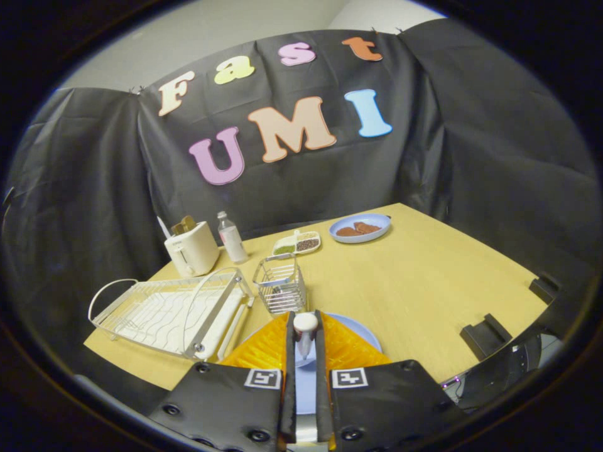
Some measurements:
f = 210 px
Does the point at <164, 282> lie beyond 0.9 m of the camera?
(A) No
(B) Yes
A
